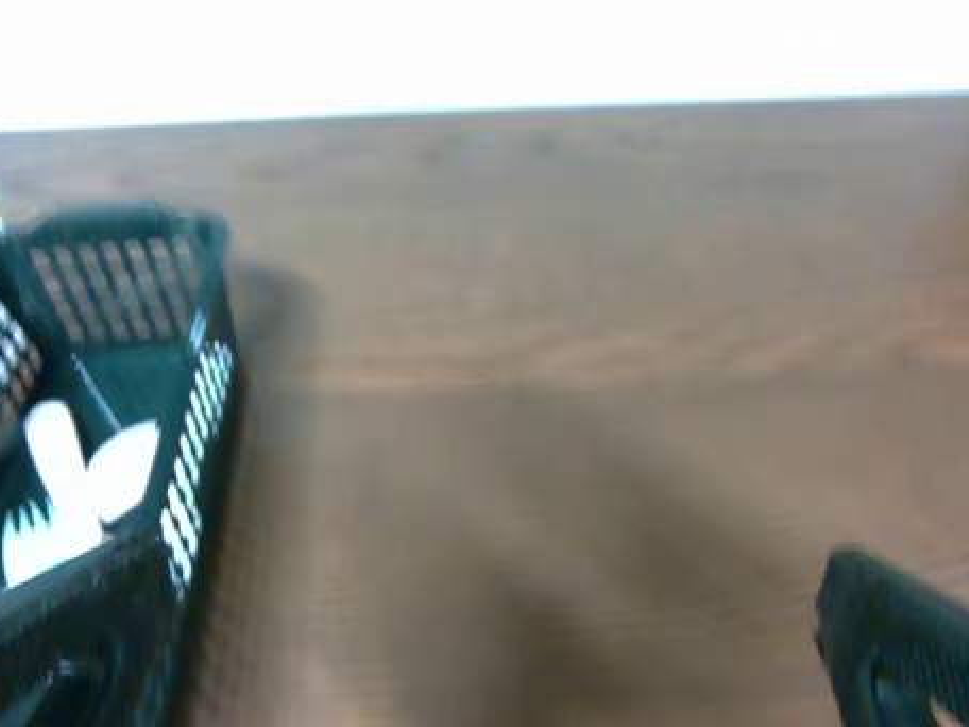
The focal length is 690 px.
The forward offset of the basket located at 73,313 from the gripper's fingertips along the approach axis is 27.0 centimetres.
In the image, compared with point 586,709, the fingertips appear higher.
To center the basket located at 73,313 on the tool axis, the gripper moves 22.7 centimetres left and 6.9 centimetres down.
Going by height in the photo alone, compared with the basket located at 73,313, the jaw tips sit lower.
